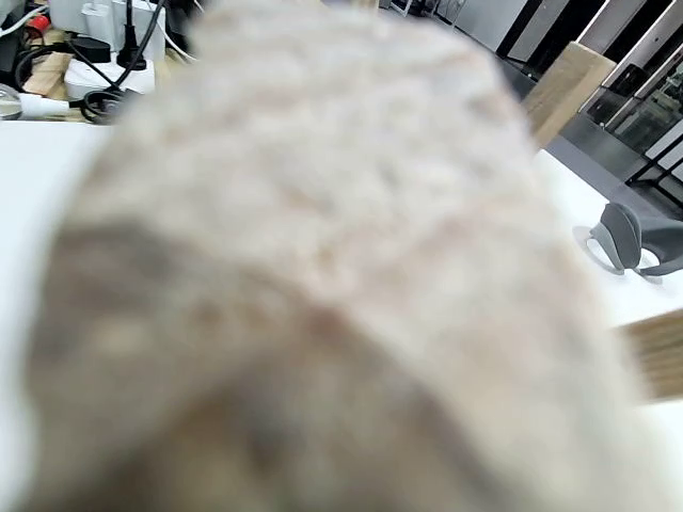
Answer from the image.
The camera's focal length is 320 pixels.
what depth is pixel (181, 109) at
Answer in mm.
70 mm.
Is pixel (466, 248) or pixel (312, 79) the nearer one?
Pixel (466, 248).
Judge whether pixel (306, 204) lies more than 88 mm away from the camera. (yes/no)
No.
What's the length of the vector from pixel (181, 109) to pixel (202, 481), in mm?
70 mm.
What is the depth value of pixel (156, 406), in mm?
40 mm.
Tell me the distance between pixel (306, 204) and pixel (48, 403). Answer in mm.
45 mm.
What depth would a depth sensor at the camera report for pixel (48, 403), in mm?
40 mm.
